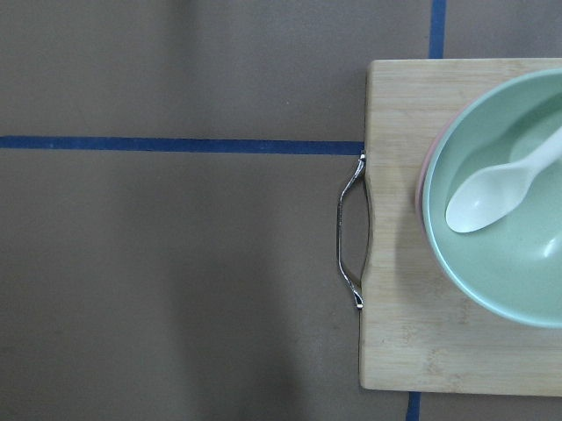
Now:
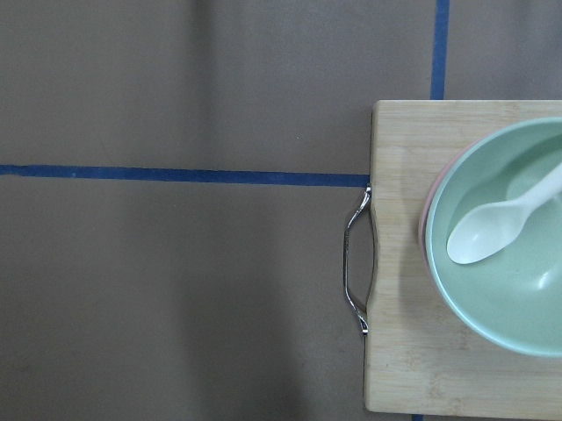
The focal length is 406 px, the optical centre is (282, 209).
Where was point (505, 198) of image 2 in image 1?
[507, 161]
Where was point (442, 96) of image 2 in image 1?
[441, 56]
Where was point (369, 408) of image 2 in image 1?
[364, 385]
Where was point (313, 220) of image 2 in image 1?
[304, 191]
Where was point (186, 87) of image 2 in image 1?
[168, 50]
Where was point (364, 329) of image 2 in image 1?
[359, 304]
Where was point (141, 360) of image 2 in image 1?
[128, 339]
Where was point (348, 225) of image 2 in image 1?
[341, 195]
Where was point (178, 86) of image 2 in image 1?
[160, 49]
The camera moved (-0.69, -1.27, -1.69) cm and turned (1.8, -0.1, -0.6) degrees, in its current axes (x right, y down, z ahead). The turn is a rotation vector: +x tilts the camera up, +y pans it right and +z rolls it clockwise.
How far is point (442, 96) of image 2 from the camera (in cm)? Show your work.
Same point in image 1: (441, 56)
Lens distortion: small
With the camera's turn undone = (441, 56) rotated by (-1.8, 0.1, 0.6) degrees = (442, 72)
Disparity in y = 72 − 96 = -24 px
Pixels from centre = 72 − 209 = -137 px
Depth = (focal length × move down − pixels from centre × move ahead) ÷ disparity = (406 × (-1.27) − (-137) × (-1.69)) ÷ (-24) = (-515.62 − 231.53) ÷ (-24) = -747.15 ÷ (-24) = 31.1 cm
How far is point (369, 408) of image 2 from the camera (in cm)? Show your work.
Same point in image 1: (364, 385)
Lens distortion: small
With the camera's turn undone = (364, 385) rotated by (-1.8, 0.1, 0.6) degrees = (364, 401)
Disparity in y = 401 − 408 = -7 px, too small to triangulate
Estimated depth ≈ 31.7 cm
